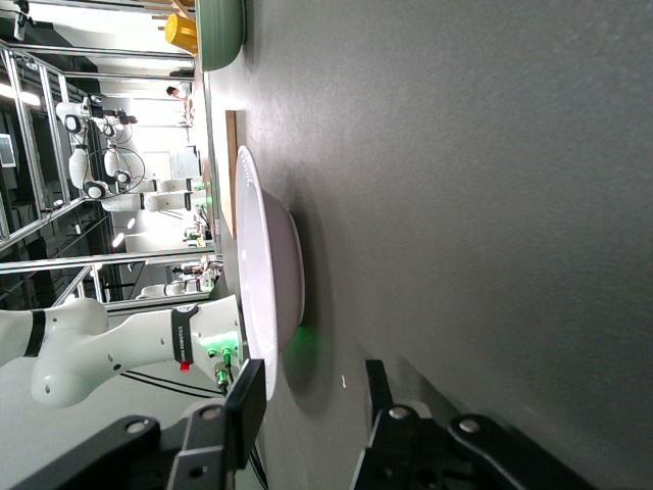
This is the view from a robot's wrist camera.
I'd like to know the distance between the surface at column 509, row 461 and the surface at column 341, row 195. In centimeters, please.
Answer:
15.2 cm
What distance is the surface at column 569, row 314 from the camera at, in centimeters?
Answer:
8.7 cm
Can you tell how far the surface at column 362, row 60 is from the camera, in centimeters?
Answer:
17.6 cm
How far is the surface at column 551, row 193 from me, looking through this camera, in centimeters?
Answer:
8.9 cm
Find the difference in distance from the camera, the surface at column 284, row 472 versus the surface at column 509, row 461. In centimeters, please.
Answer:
40.6 cm
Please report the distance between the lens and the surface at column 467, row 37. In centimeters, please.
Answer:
11.0 cm
